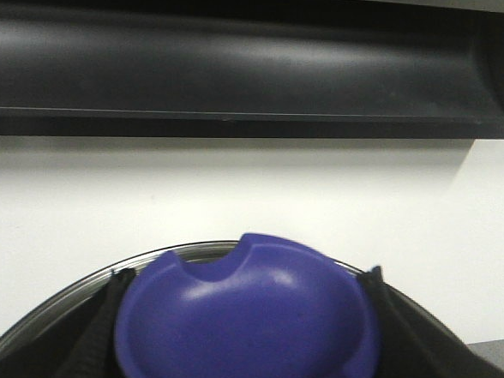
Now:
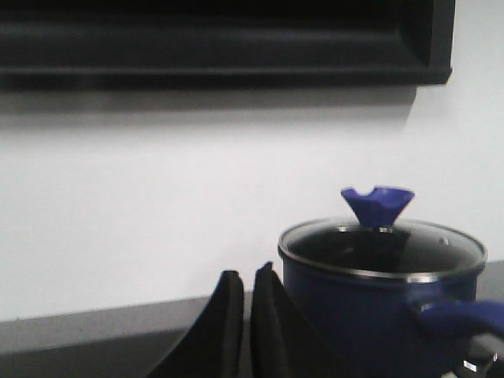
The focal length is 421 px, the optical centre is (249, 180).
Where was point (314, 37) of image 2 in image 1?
[358, 59]
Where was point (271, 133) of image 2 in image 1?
[283, 179]
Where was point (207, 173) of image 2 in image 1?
[194, 228]
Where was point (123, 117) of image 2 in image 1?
[81, 154]
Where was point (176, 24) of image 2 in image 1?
[162, 31]
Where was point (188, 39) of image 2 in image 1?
[179, 57]
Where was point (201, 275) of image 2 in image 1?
hidden
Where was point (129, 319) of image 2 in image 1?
out of view
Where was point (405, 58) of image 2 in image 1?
[477, 98]
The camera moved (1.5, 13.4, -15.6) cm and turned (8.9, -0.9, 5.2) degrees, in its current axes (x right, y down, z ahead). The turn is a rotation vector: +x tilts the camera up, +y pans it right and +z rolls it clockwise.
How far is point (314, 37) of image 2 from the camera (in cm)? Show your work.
Match in image 1: (358, 59)
Lens distortion: small
Corrected for the turn = (358, 59) rotated by (-8.9, 0.9, -5.2) degrees = (353, 118)
Disparity in y = 118 - 37 = 81 px
Pixels from centre = 118 - 180 = -62 px
Depth = (focal length · move down - pixels from centre · move ahead) / disparity = (421 · 13.4 - (-62) · (-15.6)) / 81 = (5641.4 - 967.2) / 81 = 4674.2 / 81 = 57.7 cm
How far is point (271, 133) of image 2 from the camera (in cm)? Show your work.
Match in image 1: (283, 179)
Lens distortion: small
Corrected for the turn = (283, 179) rotated by (-8.9, 0.9, -5.2) degrees = (293, 241)
Disparity in y = 241 - 133 = 108 px
Pixels from centre = 241 - 180 = 61 px
Depth = (focal length · move down - pixels from centre · move ahead) / disparity = (421 · 13.4 - 61 · (-15.6)) / 108 = (5641.4 - (-951.6)) / 108 = 6593 / 108 = 61.0 cm
